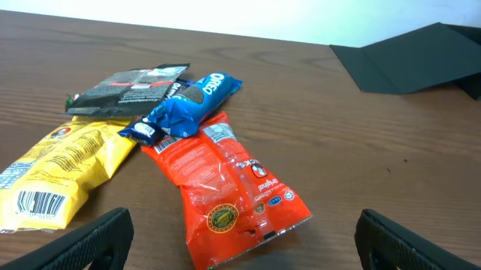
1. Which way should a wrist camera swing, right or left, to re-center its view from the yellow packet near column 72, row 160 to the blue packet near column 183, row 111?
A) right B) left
A
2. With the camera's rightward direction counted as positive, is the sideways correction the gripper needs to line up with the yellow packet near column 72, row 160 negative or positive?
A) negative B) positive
A
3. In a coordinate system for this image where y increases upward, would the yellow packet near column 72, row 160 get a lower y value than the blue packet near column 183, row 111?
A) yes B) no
A
